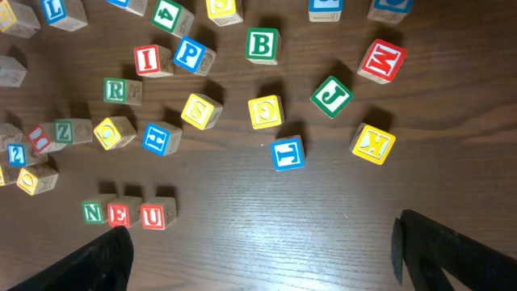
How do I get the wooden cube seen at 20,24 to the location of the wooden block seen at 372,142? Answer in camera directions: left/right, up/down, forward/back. 405mm right, then 149mm down, then 82mm back.
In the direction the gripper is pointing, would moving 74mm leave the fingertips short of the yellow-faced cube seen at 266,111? Yep.
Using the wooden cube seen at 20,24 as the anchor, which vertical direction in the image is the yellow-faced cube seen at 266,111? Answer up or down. Down.
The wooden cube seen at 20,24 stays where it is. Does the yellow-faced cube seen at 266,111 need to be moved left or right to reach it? Left.
